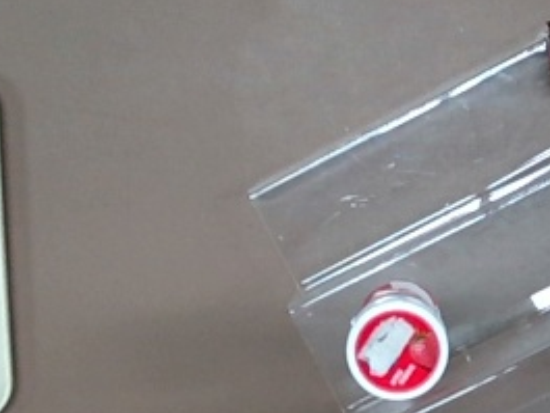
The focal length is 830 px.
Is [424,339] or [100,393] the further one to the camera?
[100,393]

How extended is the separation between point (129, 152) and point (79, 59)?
69mm

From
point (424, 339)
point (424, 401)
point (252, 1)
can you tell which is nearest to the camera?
point (424, 339)

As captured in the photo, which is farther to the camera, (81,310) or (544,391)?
(81,310)

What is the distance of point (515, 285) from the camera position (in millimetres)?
555

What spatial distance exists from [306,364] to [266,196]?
0.124 metres

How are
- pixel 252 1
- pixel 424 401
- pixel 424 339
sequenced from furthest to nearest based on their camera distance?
pixel 252 1, pixel 424 401, pixel 424 339

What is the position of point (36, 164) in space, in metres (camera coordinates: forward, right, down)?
(0.612, -0.162, -0.027)

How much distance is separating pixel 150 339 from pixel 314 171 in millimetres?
170

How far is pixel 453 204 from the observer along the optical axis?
554 millimetres

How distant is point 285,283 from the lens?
58.3 cm

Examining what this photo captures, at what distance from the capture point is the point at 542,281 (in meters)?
0.551

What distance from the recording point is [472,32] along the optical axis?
1.802 ft

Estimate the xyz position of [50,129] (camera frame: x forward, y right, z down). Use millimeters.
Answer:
(608, -151, -51)

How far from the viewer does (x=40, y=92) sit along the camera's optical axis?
0.607m

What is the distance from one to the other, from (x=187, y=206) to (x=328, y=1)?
170mm

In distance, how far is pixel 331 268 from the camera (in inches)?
22.53

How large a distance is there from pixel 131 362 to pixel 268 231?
139 millimetres

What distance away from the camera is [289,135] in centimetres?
57.6

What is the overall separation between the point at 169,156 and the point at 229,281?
3.74 inches

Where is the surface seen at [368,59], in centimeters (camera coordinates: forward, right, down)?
(56.4, 6.3, -9.9)

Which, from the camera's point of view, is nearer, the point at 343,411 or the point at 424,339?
the point at 424,339

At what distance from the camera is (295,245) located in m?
0.579
